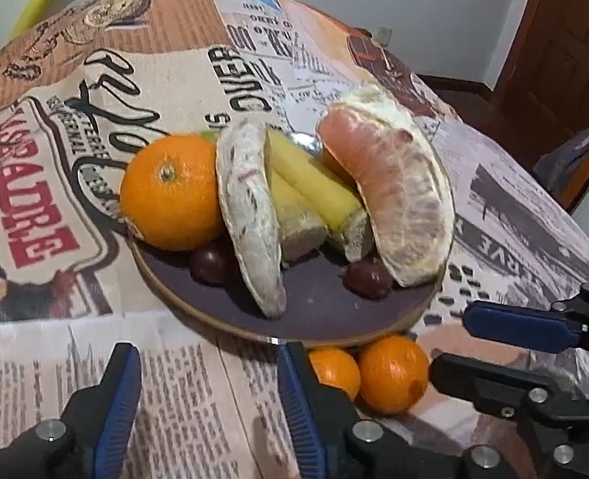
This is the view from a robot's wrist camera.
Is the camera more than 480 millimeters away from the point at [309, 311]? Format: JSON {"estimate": false}
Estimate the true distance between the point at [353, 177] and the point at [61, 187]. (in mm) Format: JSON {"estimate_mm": 188}
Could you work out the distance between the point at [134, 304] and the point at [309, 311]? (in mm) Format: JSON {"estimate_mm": 88}
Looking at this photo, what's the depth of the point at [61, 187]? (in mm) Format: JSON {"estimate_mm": 238}
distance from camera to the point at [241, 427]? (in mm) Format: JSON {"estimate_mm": 165}
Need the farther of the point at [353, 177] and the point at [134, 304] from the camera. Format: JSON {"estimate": "point at [353, 177]"}
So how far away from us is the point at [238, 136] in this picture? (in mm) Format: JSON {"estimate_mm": 184}
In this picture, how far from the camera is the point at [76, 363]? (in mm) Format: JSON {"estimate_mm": 157}
